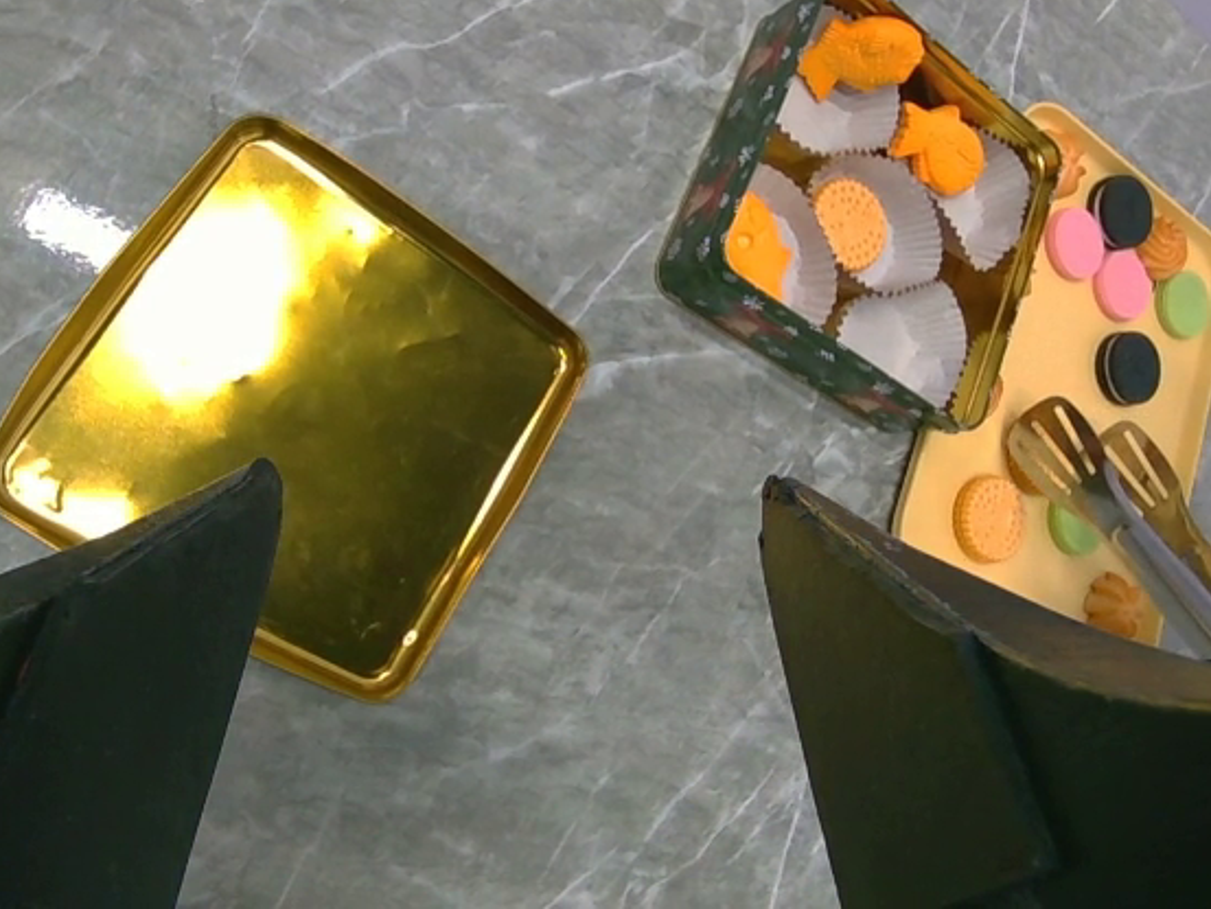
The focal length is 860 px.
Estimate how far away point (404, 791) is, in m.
0.346
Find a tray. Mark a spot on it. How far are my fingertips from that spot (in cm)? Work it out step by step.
Where the fingertips would meet: at (516, 491), depth: about 14.9 cm
Tray: at (287, 318), depth: about 33.9 cm
Forward = object depth - fingertip depth = 33.9 - 14.9 = 19.0 cm
Right of the fingertips: about -9.8 cm
Down from the fingertips: about -4.5 cm
Total distance = sqrt(forward^2 + right^2 + down^2) = sqrt(19.0^2 + (-9.8)^2 + (-4.5)^2) = 21.8 cm
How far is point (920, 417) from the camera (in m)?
0.415
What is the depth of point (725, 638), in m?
0.411
